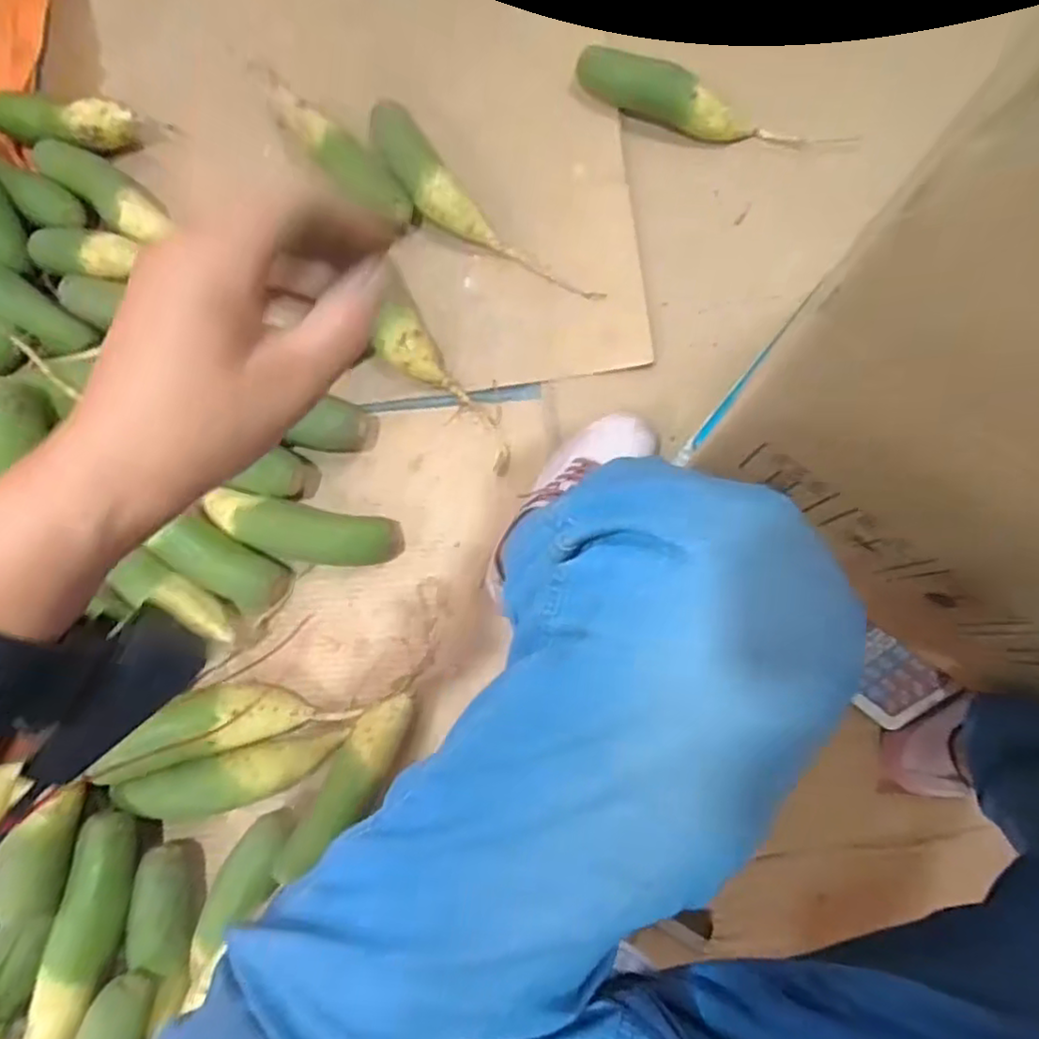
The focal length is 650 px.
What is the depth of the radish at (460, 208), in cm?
72.1
